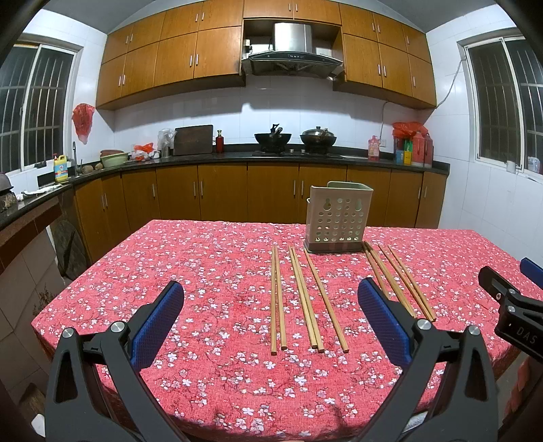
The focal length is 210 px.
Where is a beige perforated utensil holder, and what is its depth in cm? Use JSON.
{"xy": [338, 207], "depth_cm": 40.7}
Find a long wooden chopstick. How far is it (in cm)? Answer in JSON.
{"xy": [398, 270], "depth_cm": 35.1}
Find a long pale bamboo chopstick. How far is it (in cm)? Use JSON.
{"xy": [312, 266], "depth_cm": 38.3}
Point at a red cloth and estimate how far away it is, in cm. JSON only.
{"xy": [216, 376], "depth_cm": 17.1}
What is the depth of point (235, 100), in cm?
182.2
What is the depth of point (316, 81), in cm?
176.0
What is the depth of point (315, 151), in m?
1.72
